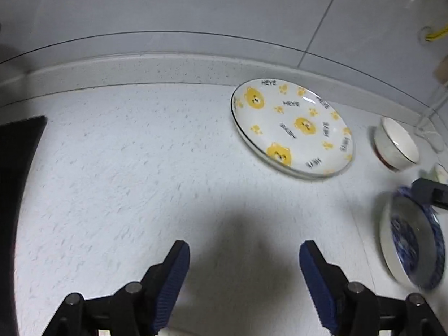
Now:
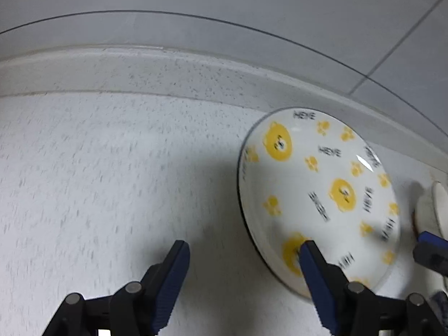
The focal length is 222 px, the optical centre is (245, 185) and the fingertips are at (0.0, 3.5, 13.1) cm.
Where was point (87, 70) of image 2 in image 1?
[128, 69]
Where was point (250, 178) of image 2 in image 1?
[240, 114]
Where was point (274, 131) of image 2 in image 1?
[251, 93]
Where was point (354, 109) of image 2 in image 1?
[304, 76]
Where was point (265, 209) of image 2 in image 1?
[252, 130]
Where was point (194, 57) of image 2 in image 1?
[197, 56]
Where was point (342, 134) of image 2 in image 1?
[298, 92]
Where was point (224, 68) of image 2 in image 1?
[215, 61]
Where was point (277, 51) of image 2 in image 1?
[245, 46]
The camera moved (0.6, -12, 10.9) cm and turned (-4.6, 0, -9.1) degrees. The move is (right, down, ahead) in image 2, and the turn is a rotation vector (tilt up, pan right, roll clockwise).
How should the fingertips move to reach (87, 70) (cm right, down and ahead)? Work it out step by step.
Same point in image 1: (128, 69)
Lens distortion: too large to triangulate
Estimated depth ≈ 15.6 cm
Right of the camera ≈ -15.7 cm
Down from the camera ≈ -11.4 cm
From the fingertips = (right, down, depth) - fingertips = (-15.7, -11.4, 15.6) - (0.0, 3.5, 13.1) = (-15.7, -14.9, 2.5) cm
Between the fingers? no
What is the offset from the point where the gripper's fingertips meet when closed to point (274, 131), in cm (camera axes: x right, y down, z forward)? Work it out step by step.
Same point in image 1: (251, 93)
Lens distortion: too large to triangulate
Estimated depth ≈ 20.9 cm
Right of the camera = (x - centre x) · depth / focal length = (274 - 245) · 20.9 / 222 = 2.7 cm
Down from the camera = (y - centre y) · depth / focal length = (131 - 185) · 20.9 / 222 = -5.1 cm
From the fingertips = (right, down, depth) - fingertips = (2.7, -5.1, 20.9) - (0.0, 3.5, 13.1) = (2.7, -8.6, 7.8) cm
Between the fingers? no
